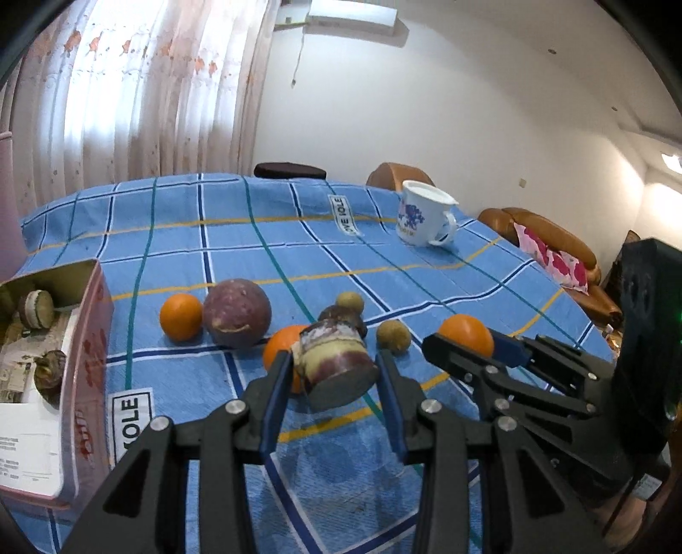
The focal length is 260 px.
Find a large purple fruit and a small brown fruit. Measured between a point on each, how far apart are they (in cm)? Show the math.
Large purple fruit: at (238, 312), depth ≈ 15.7 cm
Small brown fruit: at (394, 337), depth ≈ 19.9 cm
Offset across the image ≈ 11.1 cm
Depth offset = 19.9 - 15.7 = 4.2 cm
Straight-line distance = √(offset across the image² + depth offset²) = √(11.1² + 4.2²) = 11.9 cm
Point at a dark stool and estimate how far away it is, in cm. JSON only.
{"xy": [273, 170], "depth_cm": 184.0}
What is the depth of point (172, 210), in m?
0.322
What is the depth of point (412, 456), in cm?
6.3
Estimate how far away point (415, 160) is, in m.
2.214
